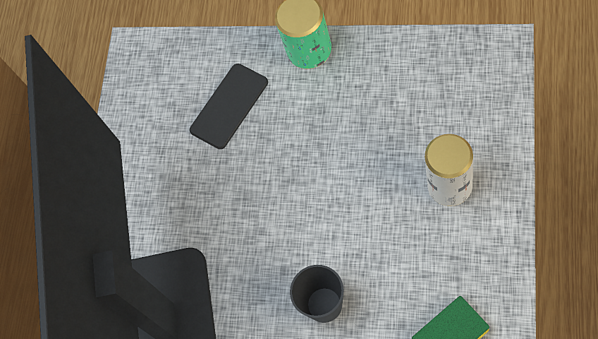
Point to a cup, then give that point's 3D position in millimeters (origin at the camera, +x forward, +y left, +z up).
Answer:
(317, 293), at (1380, -27, -180)

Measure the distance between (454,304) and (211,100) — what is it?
50.7cm

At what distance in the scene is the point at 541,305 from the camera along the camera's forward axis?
206.2 centimetres

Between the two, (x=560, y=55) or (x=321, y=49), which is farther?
(x=560, y=55)

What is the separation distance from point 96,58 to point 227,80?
1.048 metres

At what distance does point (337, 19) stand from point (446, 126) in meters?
1.020

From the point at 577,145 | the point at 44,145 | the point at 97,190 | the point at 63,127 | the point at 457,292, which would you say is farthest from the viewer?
the point at 577,145

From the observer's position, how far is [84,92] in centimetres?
244.9

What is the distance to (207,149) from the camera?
1.500 meters

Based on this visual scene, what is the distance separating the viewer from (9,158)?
5.989 ft

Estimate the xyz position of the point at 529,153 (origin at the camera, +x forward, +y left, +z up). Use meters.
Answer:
(1.412, -0.343, 0.024)

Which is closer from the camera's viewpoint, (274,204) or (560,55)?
(274,204)

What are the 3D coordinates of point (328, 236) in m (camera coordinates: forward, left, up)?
(1.414, -0.045, -0.099)

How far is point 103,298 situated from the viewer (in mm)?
1144

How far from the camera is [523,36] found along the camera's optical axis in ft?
4.872

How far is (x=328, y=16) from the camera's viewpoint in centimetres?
241.7

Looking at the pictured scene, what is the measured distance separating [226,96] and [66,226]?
49.0 centimetres

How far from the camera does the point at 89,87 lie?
245.4cm
